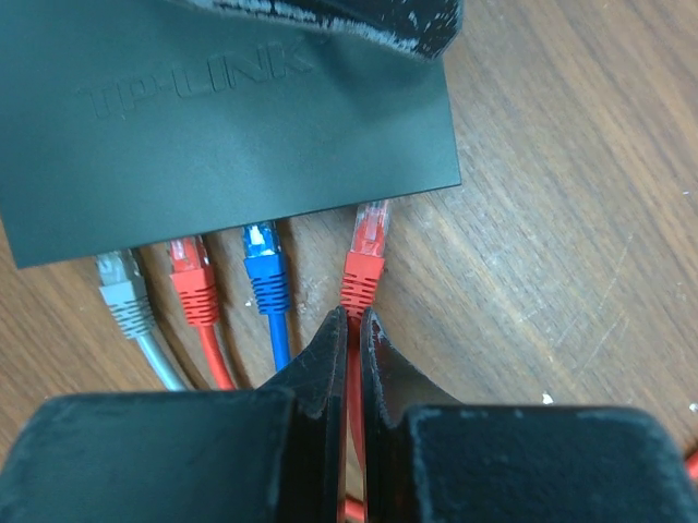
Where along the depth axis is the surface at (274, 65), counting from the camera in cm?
around 13.1 centimeters
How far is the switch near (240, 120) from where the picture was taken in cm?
around 13.4 centimeters
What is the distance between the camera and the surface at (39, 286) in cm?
around 17.9 centimeters
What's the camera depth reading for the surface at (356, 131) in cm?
around 13.3 centimeters
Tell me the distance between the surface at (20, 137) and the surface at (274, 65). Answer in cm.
around 8.6 centimeters
